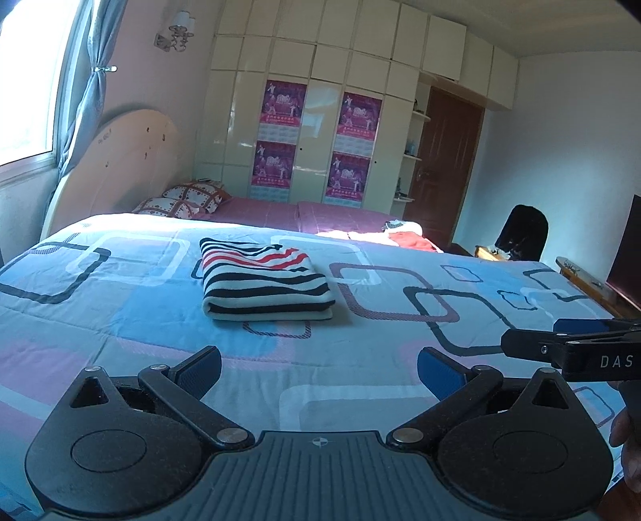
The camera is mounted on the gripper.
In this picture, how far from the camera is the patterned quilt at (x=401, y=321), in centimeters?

about 56.5 cm

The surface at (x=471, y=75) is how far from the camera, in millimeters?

about 2504 mm

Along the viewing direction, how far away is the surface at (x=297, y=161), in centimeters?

about 286.5 cm

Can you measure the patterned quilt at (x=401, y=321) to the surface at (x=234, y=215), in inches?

about 66.6 in

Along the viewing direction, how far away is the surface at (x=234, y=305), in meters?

about 0.467 m

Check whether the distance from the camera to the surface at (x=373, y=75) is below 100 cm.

no

